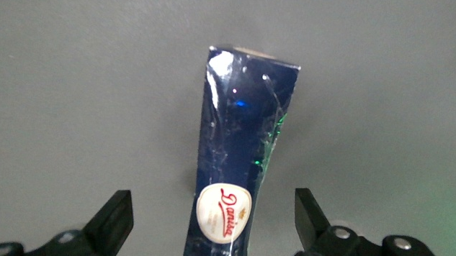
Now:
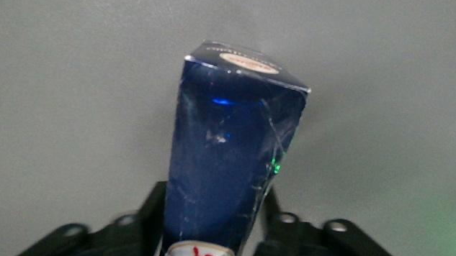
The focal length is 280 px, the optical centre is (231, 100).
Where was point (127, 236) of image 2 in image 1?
on the gripper
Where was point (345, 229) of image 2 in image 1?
on the gripper
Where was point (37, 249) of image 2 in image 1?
on the gripper
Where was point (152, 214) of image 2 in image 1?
on the gripper
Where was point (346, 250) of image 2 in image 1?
on the gripper
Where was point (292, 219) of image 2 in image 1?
on the gripper
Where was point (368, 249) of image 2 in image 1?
on the gripper
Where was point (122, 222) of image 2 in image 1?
on the gripper
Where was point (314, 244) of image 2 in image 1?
on the gripper
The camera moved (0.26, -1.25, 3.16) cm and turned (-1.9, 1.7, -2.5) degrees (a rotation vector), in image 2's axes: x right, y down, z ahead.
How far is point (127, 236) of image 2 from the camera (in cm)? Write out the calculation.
Same point in image 1: it moves with the camera, so can't triangulate
Depth: about 10.1 cm
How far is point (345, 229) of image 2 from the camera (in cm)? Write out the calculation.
Same point in image 1: it moves with the camera, so can't triangulate
Depth: about 10.3 cm
